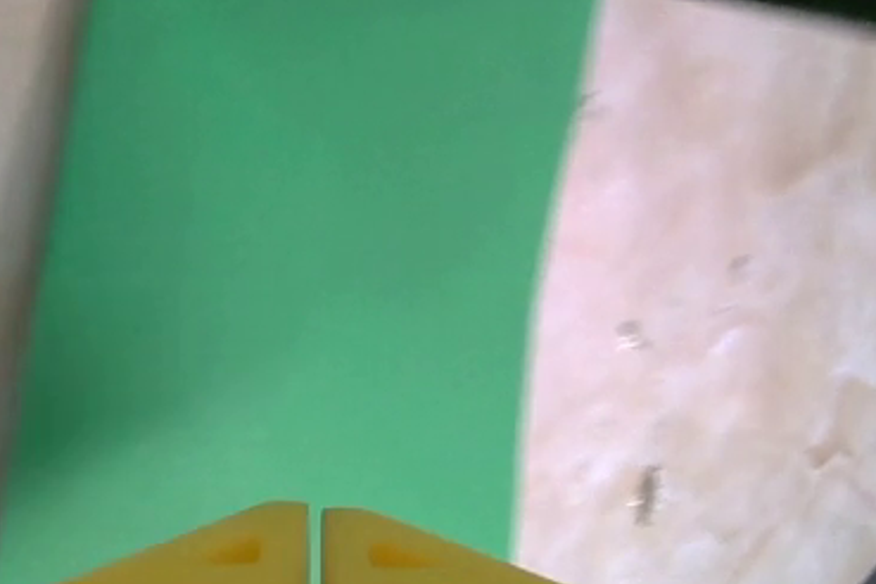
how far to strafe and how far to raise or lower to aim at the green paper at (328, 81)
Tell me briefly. Move 0 cm right and 3 cm up.
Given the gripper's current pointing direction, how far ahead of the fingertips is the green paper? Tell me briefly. Something like 6 cm.
